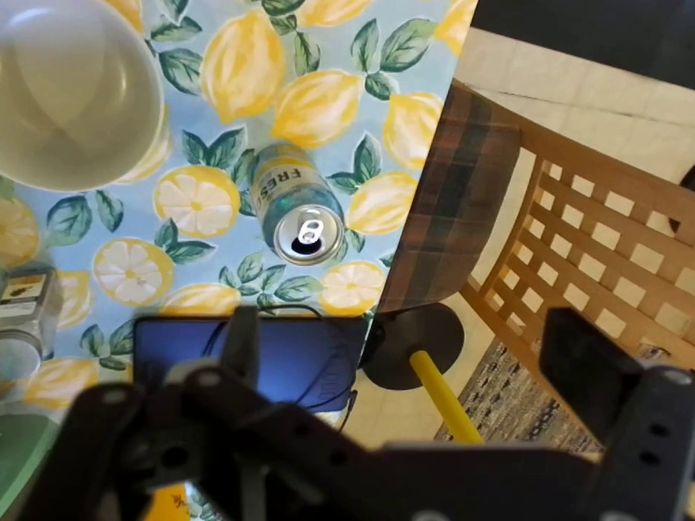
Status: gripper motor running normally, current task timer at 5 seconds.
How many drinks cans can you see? I can see one drinks can.
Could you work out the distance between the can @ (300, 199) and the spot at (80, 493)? About 31.9 cm
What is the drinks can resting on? The drinks can is on a table covered with a lemon-patterned tablecloth.
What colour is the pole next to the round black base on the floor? Yellow
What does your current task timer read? 5 seconds
